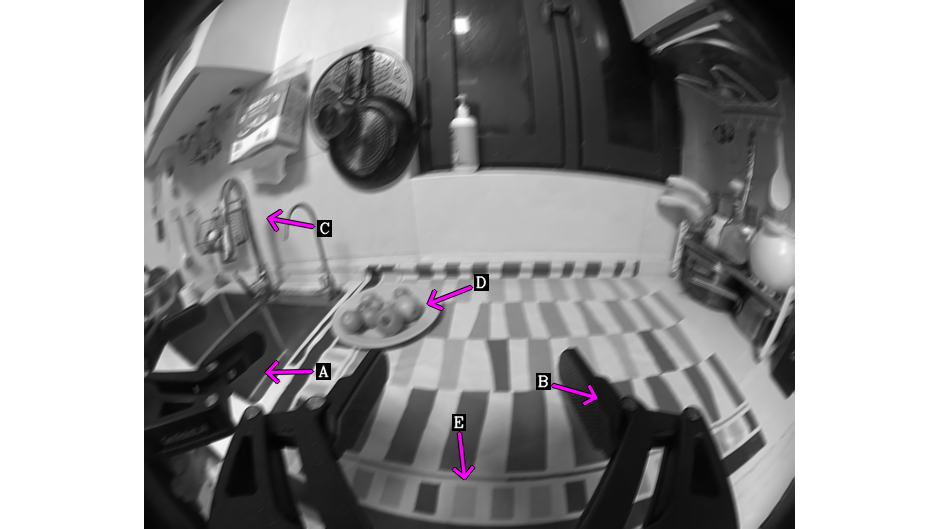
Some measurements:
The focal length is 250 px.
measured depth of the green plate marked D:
489 millimetres
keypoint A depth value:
332 millimetres
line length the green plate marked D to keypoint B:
434 millimetres
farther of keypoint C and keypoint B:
keypoint C
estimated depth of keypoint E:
201 millimetres
